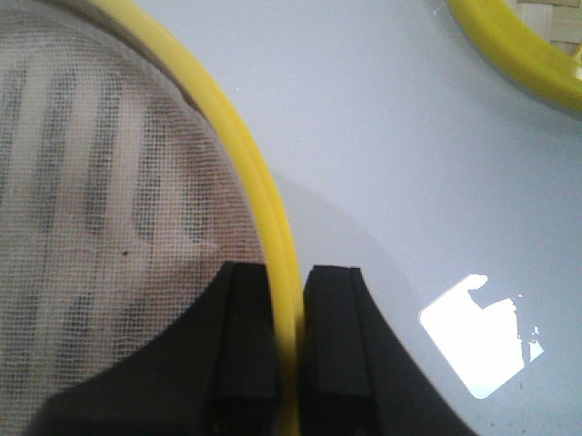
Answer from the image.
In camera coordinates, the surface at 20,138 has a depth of 15 cm.
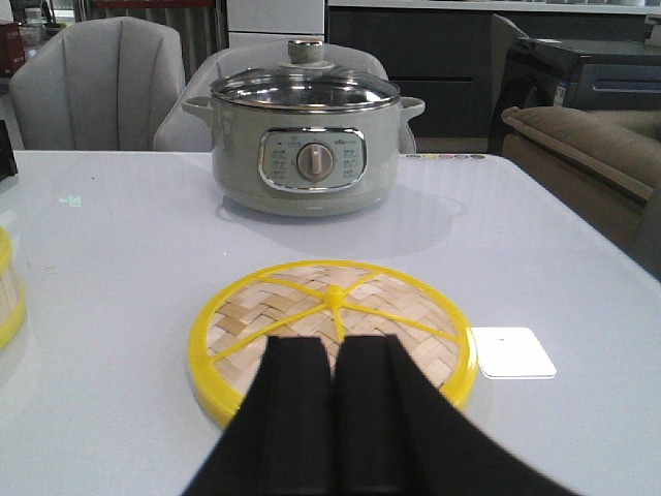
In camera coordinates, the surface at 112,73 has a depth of 137 cm.
